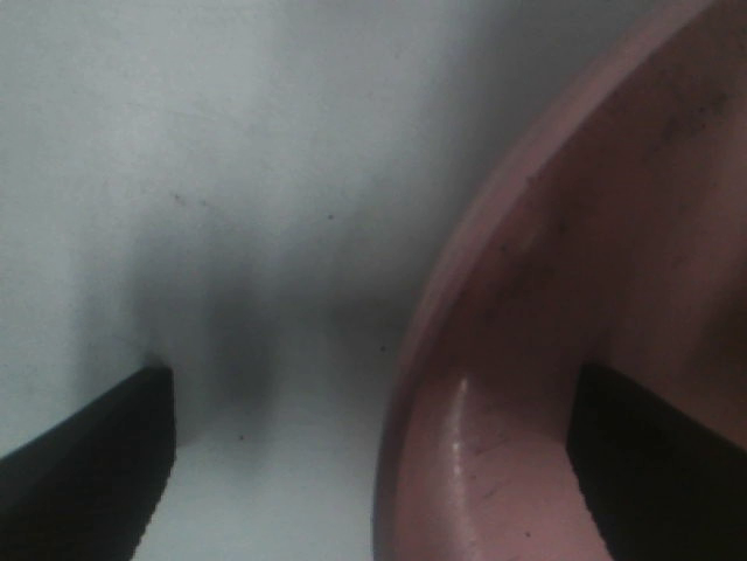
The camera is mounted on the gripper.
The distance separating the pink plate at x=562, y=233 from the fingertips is 2.0 inches.
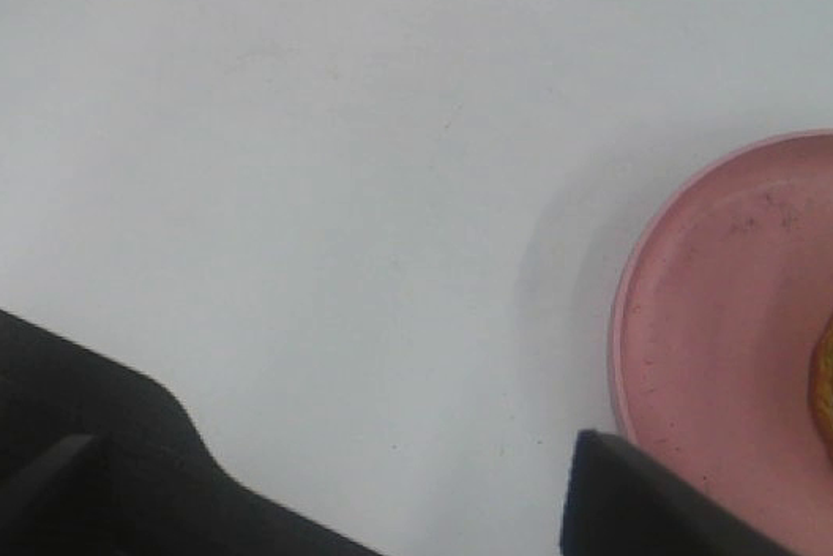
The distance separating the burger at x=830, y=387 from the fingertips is 10.4 inches.
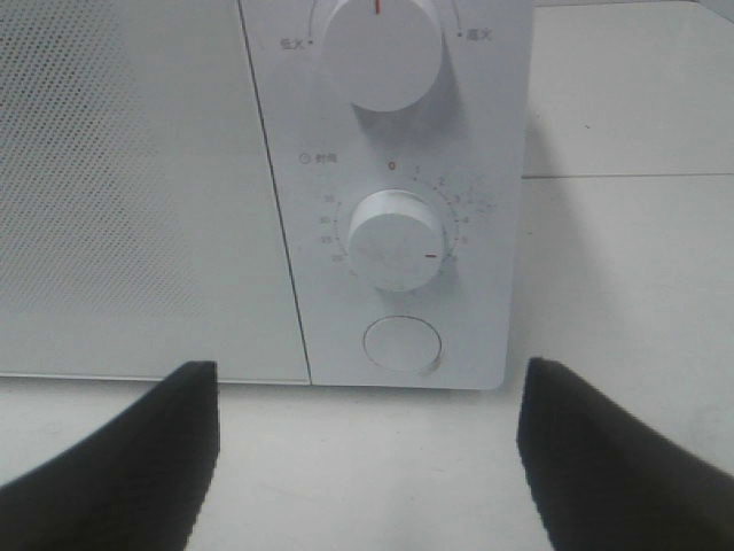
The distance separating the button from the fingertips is 5.8 inches.
